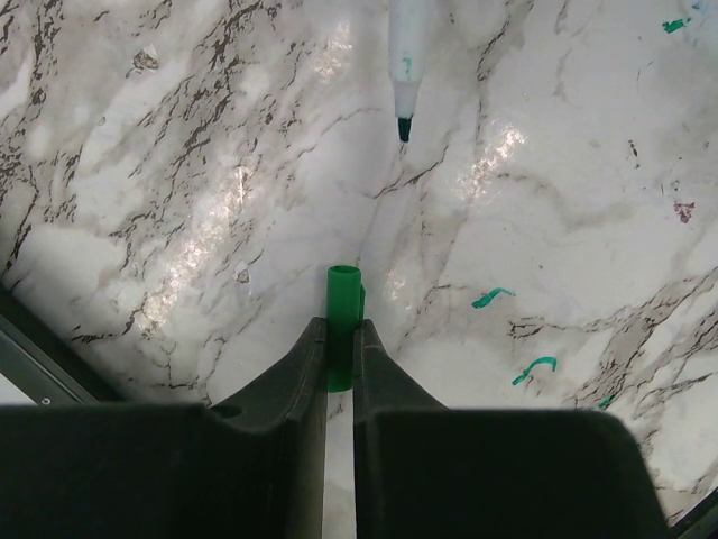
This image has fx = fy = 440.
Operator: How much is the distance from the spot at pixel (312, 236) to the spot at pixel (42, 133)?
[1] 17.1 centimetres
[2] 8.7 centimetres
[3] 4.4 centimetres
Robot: [2]
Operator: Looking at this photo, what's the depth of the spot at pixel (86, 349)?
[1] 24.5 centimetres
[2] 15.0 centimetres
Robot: [2]
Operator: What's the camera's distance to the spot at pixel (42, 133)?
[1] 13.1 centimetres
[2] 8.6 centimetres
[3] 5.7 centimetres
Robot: [1]
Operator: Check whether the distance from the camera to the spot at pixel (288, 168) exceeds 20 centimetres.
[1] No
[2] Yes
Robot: [1]
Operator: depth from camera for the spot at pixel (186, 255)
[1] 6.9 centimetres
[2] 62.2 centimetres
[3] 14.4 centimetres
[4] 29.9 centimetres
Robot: [3]
